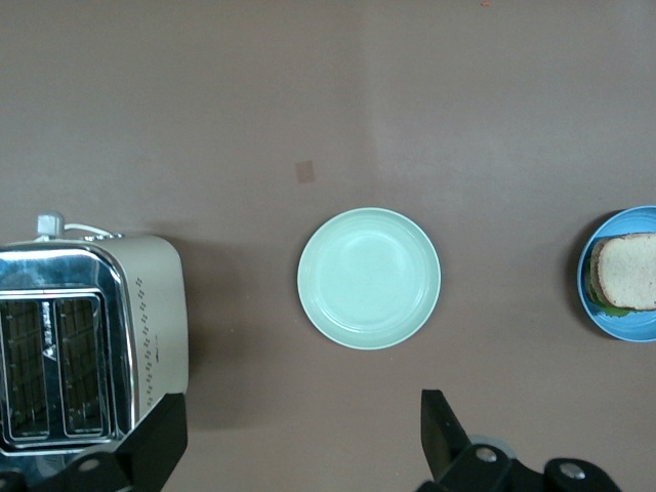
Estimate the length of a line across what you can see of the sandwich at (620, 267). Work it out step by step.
Actual span: about 11.6 cm
Endpoints: (620, 236), (620, 316)
Span in the image = 316 - 236 = 80 px
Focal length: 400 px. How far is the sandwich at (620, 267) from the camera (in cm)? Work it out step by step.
Distance = focal length * actual span / span in the image = 400 * 11.6 / 80 = 58.0 cm
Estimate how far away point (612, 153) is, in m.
0.573
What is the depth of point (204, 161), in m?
0.554
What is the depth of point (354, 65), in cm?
55.0
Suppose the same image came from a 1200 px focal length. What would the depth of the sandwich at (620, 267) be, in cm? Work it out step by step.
Distance = focal length * actual span / span in the image = 1200 * 11.6 / 80 = 174.0 cm
